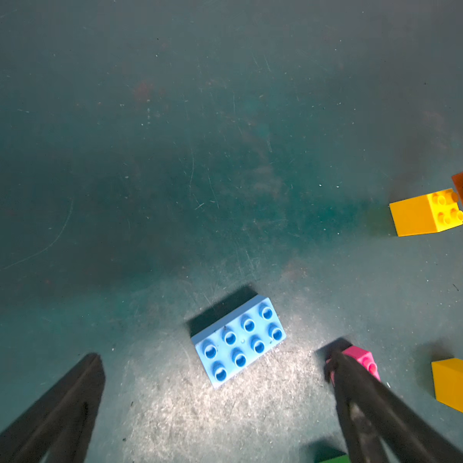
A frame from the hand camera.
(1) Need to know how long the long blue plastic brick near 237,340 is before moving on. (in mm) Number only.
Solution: 61
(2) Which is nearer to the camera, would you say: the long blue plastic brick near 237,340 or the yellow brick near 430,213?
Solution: long blue plastic brick
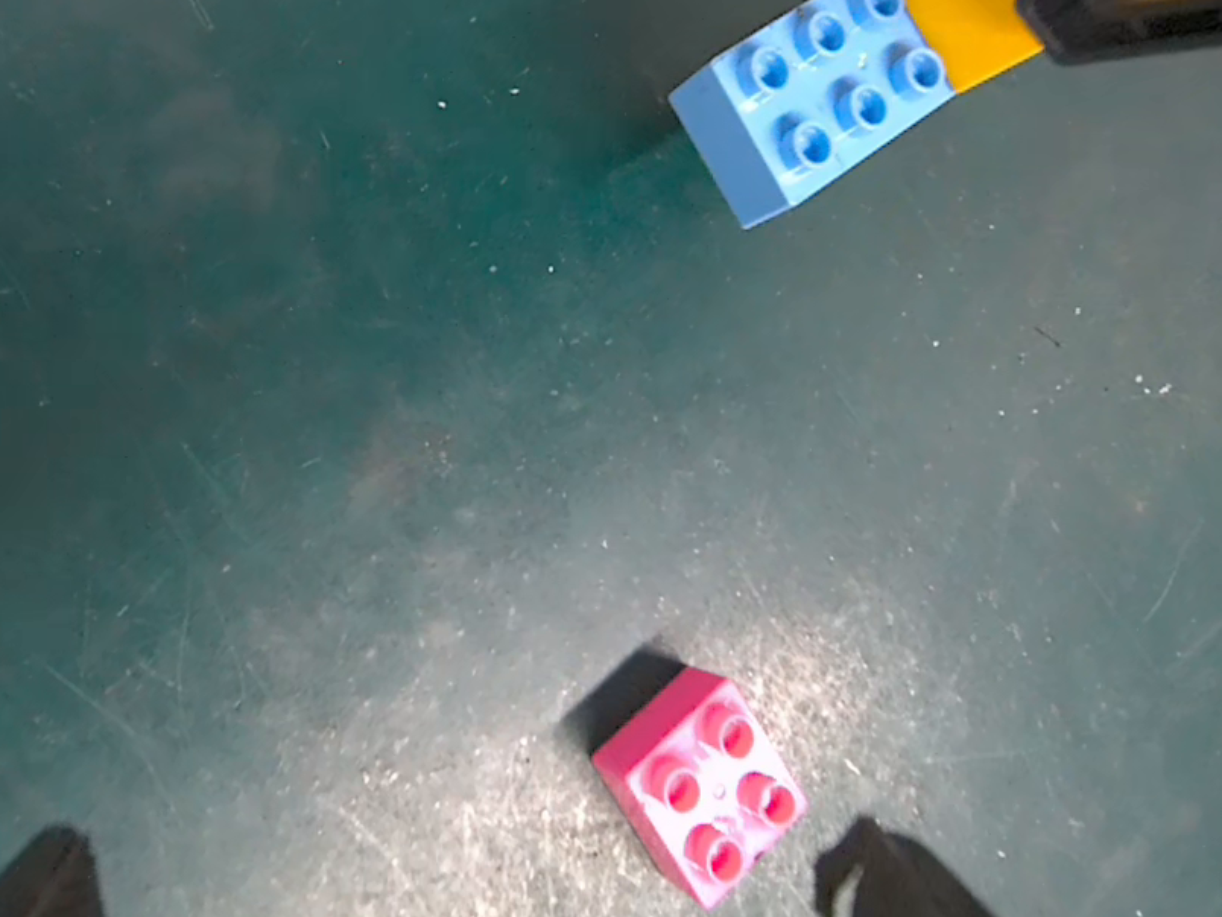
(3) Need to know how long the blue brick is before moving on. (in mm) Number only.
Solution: 49
